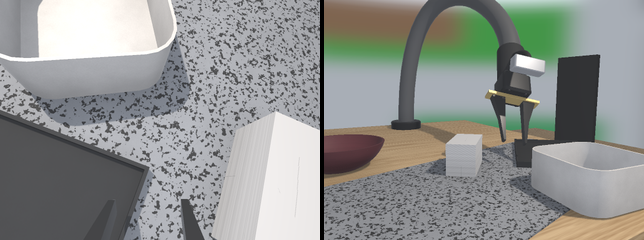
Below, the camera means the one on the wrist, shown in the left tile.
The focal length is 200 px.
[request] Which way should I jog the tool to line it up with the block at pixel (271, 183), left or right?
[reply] right
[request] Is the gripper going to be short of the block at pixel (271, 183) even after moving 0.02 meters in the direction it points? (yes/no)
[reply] no
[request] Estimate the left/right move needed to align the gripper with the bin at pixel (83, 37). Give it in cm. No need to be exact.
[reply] left: 6
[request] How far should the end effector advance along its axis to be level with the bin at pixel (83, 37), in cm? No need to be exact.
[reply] 10
